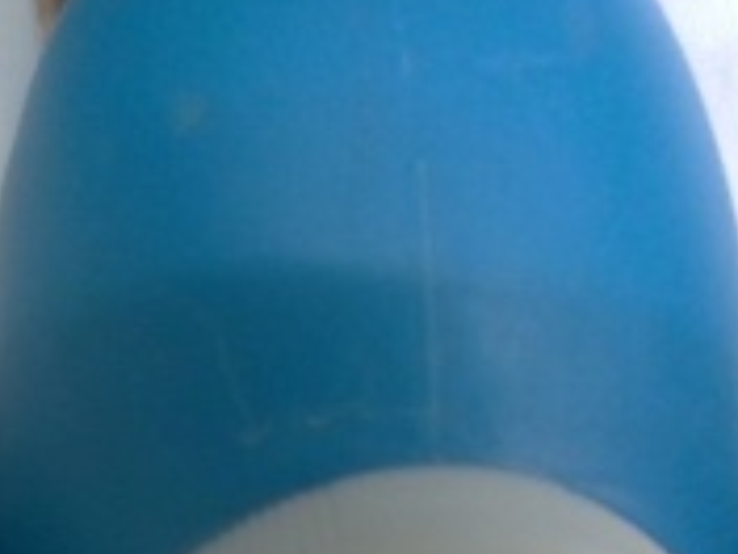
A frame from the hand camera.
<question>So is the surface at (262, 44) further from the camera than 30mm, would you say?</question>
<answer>Yes.</answer>
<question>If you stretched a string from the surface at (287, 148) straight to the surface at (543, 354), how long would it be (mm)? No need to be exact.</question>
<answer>25mm.</answer>
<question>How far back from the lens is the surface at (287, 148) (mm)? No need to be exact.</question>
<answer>73mm.</answer>
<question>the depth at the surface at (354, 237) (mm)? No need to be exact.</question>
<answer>71mm.</answer>
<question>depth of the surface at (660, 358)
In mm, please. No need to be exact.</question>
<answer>78mm.</answer>
